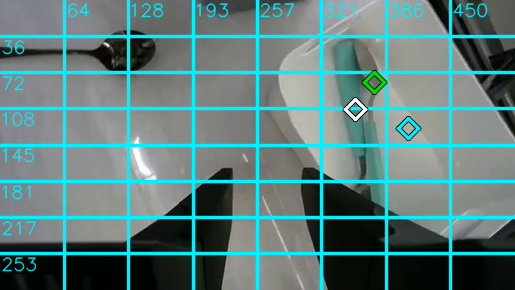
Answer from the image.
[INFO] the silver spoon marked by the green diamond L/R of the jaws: right
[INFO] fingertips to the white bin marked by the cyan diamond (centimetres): 24.4
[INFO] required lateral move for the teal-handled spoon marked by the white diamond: right
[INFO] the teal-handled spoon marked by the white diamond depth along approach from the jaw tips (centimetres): 17.2
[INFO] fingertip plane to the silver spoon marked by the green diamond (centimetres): 17.7
